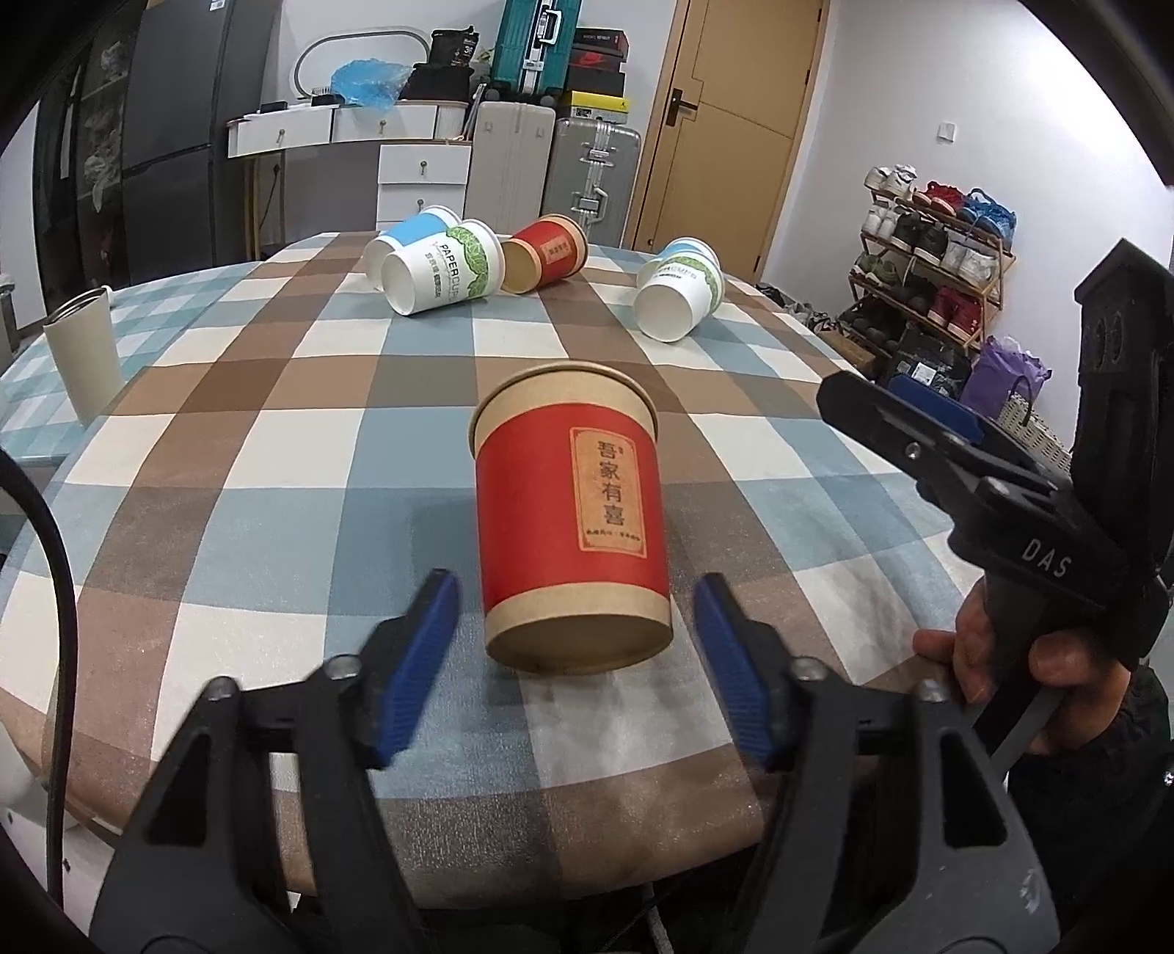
Compute the depth of the red cup at (572, 525) in camera coordinates. I need it in centimeters. A rough figure will do. Tell me briefly. -> Somewhere near 12 cm.
What's the red cup at (572, 525)'s width, in centimeters? A rough figure will do. Tell me briefly. -> The red cup at (572, 525): about 6 cm.
What is the longest dimension of the red cup at (572, 525), in centimeters? A rough figure will do. Tell me briefly. -> around 10 cm
